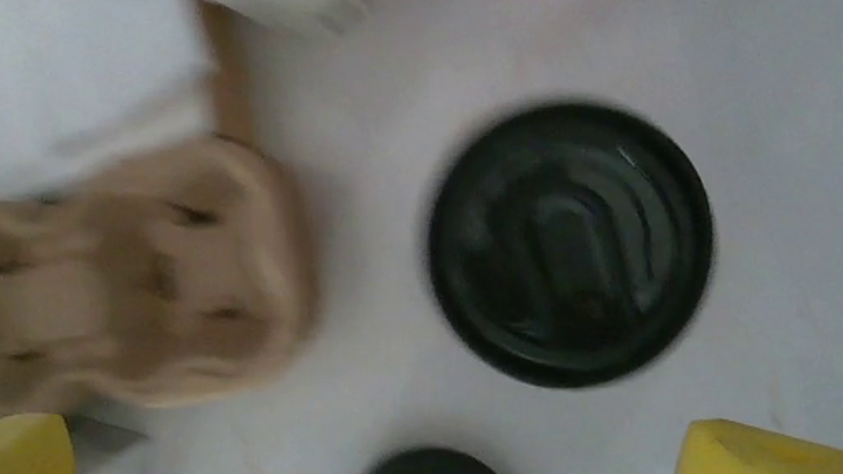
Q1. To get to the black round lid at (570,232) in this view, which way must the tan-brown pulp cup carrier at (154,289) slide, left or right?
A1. right

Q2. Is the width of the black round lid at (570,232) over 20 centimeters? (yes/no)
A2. no

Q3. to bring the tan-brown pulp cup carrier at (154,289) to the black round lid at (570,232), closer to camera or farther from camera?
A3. closer

